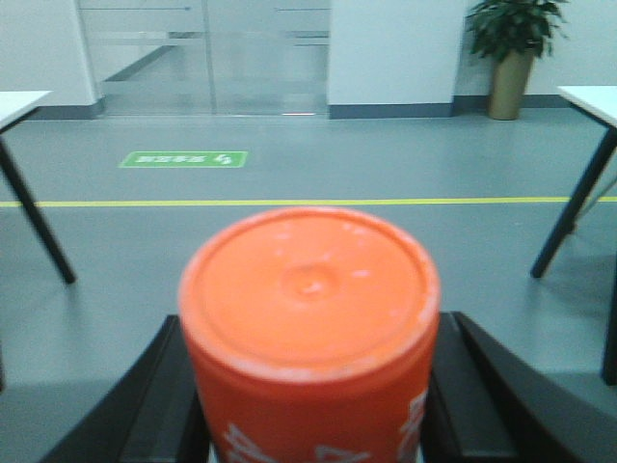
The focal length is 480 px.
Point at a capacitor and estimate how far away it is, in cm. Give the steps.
Position in the image: (308, 289)
Edge pixels: (183, 335), (436, 335)
Size in pixels = 436 - 183 = 253 px
Real size ≈ 4.2 cm
Distance = focal length · real size / size in pixels = 480 · 4.2 / 253 = 8.0 cm
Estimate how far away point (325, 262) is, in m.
0.088
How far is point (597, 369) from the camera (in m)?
1.398
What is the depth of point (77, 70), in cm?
341.9
